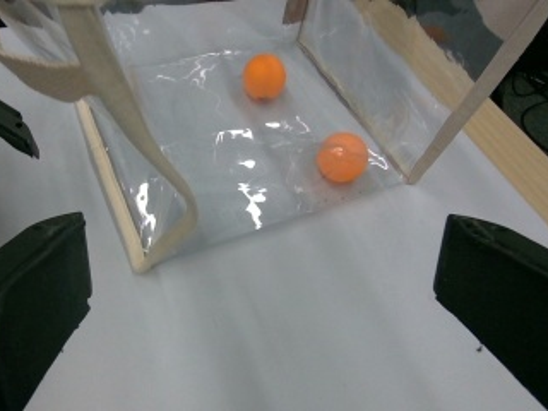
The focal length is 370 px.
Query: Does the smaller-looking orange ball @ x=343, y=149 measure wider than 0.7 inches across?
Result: yes
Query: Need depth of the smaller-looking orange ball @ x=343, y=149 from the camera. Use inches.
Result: 11.7 inches
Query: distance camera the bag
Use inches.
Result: 12.2 inches
